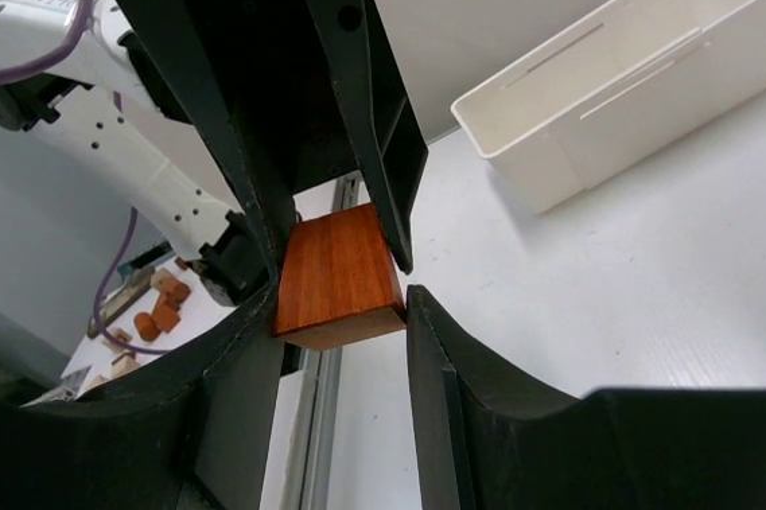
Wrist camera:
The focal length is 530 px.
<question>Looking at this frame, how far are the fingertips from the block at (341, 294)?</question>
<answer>roughly 1.2 centimeters</answer>
